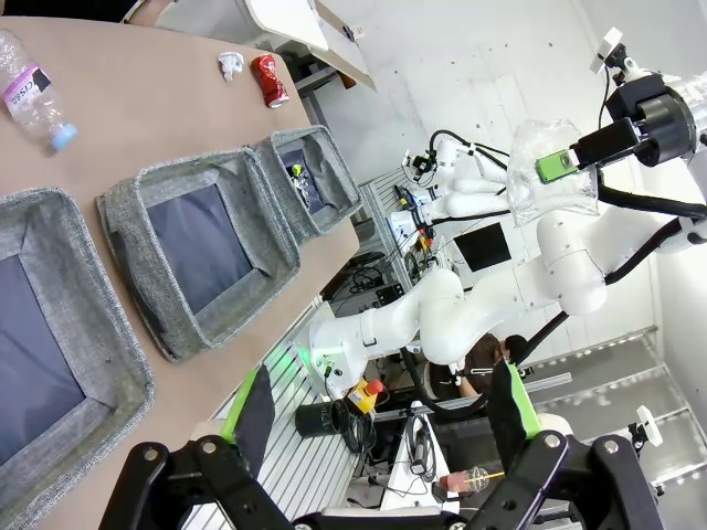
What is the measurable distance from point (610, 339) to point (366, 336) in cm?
352.8

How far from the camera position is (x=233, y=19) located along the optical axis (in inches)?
82.55

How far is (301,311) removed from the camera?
761mm

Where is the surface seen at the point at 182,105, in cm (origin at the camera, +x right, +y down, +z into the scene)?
(-29.2, -28.1, 58.9)

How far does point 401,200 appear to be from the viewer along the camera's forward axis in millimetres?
2121

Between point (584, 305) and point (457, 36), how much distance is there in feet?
9.966

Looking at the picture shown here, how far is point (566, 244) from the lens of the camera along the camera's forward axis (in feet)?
2.432

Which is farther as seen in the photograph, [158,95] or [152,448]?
[158,95]

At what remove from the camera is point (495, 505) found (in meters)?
0.074

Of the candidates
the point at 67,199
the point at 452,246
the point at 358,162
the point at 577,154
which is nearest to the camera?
the point at 67,199

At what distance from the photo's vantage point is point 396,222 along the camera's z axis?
198.4 centimetres

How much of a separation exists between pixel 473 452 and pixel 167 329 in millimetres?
3001

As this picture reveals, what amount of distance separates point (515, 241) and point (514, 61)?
1597 millimetres

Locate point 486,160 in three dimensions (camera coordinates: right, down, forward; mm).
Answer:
(668, -577, 1939)

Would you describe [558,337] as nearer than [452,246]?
No

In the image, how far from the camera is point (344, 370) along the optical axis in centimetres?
99.8

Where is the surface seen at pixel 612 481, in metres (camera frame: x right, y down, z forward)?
(0.062, 0.051, 0.073)

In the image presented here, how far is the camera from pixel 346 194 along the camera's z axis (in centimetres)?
97.1

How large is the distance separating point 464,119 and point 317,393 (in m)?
2.888

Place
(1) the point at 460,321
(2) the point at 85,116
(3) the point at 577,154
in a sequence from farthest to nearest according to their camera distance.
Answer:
(1) the point at 460,321 → (2) the point at 85,116 → (3) the point at 577,154

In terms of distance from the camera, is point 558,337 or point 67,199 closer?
point 67,199

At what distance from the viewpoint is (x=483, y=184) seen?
2.016m

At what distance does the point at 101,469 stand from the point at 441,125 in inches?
133.95
